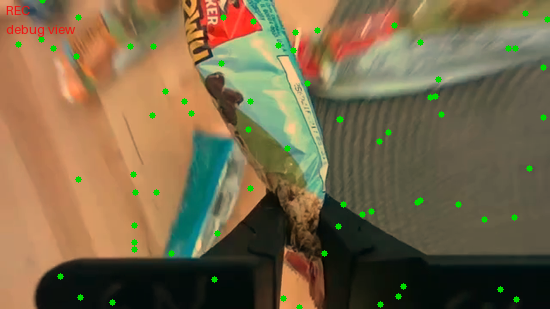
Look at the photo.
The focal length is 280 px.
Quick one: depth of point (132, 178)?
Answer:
18.3 centimeters.
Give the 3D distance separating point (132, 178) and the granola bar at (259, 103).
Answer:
13.4 centimeters.
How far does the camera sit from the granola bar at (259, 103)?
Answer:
8.8 centimeters.
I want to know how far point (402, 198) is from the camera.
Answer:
15.2 centimeters.
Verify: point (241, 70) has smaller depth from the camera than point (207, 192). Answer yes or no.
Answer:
Yes.
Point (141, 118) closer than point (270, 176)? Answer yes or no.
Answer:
No.
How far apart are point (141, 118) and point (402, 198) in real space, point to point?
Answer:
16.6 centimeters.
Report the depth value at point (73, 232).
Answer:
19.2 centimeters.
